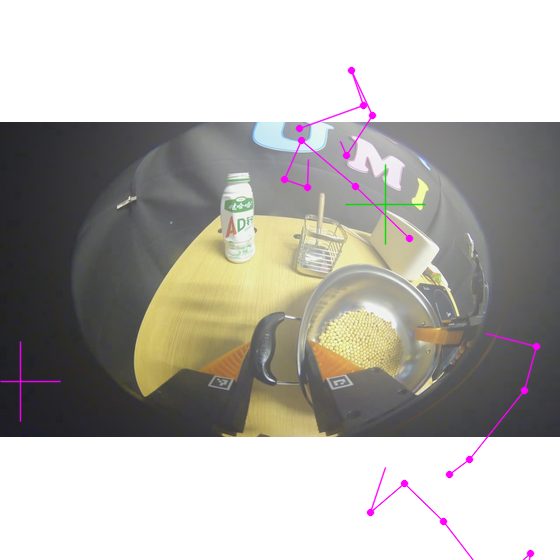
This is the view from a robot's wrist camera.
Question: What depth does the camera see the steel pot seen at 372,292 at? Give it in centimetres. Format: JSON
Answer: {"estimate_cm": 20.8}

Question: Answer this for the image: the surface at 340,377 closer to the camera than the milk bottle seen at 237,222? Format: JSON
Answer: {"estimate": true}

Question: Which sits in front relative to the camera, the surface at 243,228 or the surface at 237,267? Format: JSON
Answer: {"estimate": "surface at 243,228"}

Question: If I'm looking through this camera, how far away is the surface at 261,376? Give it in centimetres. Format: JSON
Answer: {"estimate_cm": 8.8}

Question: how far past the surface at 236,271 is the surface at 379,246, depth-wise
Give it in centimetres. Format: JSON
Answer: {"estimate_cm": 10.3}

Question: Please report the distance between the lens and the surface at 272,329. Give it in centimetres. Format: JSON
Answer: {"estimate_cm": 12.2}

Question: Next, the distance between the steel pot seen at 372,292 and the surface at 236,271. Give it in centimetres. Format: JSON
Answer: {"estimate_cm": 25.5}

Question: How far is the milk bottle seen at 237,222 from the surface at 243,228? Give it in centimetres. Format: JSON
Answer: {"estimate_cm": 1.7}

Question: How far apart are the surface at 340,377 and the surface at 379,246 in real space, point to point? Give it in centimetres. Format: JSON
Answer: {"estimate_cm": 46.7}

